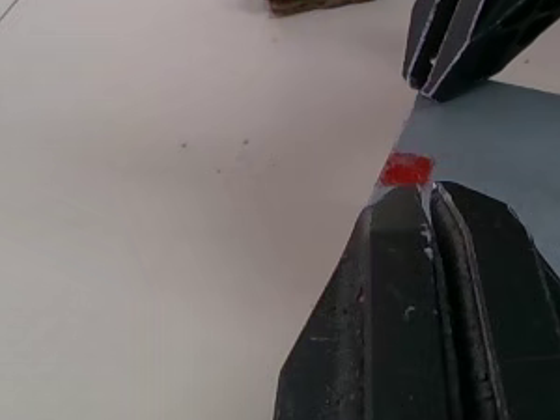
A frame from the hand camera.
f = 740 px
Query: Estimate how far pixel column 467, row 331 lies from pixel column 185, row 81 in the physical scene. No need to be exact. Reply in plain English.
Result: I'd say 21 centimetres.
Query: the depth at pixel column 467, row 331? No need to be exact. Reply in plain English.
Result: 7 centimetres, roughly.
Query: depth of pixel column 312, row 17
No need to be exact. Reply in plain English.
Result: Estimated at 27 centimetres.
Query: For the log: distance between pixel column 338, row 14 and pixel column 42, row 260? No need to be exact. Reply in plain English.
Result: About 13 centimetres apart.
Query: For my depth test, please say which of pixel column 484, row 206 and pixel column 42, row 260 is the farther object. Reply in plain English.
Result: Farther: pixel column 42, row 260
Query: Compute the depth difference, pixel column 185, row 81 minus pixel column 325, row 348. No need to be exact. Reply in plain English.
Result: It's 19 centimetres deeper.
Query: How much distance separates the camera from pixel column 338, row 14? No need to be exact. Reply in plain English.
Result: Maybe 27 centimetres.
